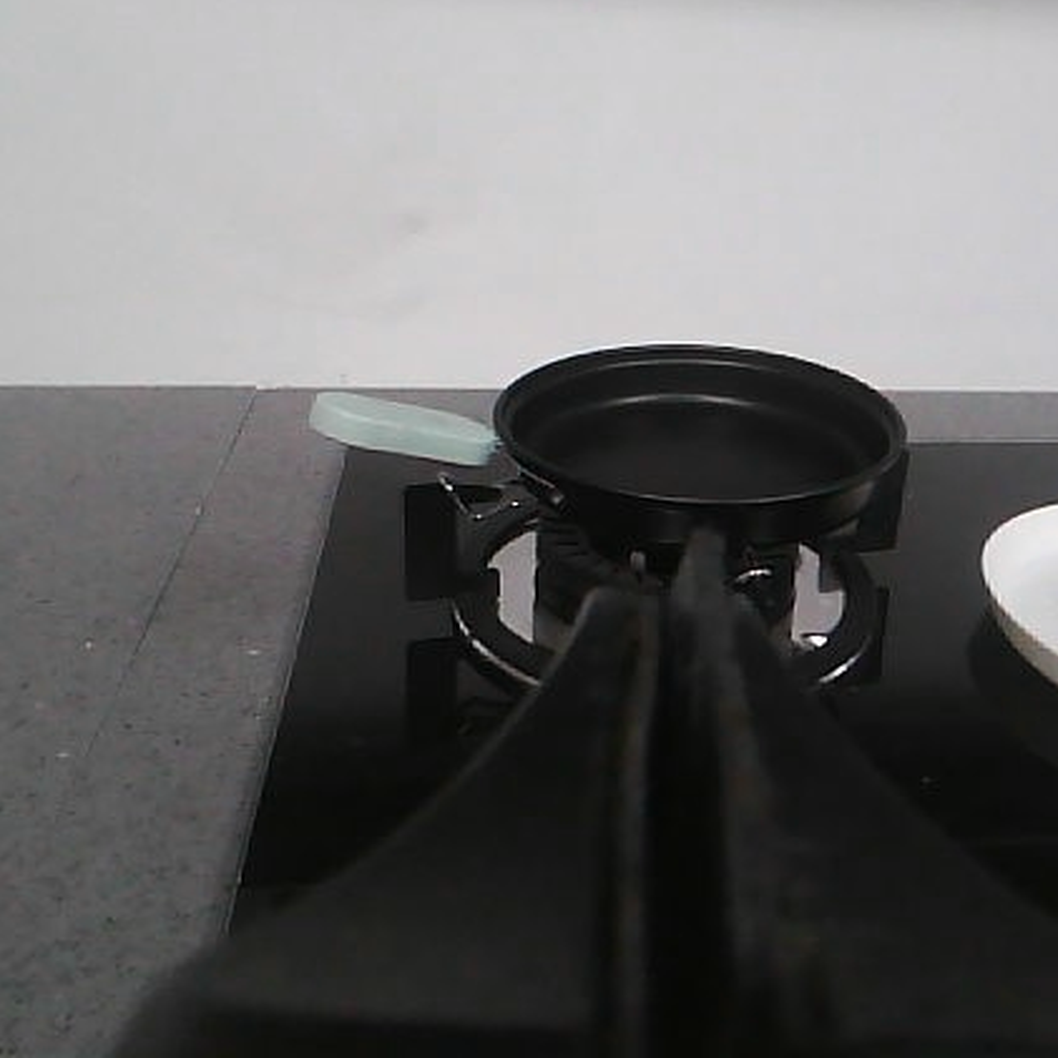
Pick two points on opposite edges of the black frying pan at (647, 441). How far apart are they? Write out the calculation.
Real size ~ 20.3 cm
Opposite edges: (365, 444), (903, 444)
Size in the image = 903 - 365 = 538 px
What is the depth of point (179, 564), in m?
0.541
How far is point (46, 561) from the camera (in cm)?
53.5
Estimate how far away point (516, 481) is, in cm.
49.5
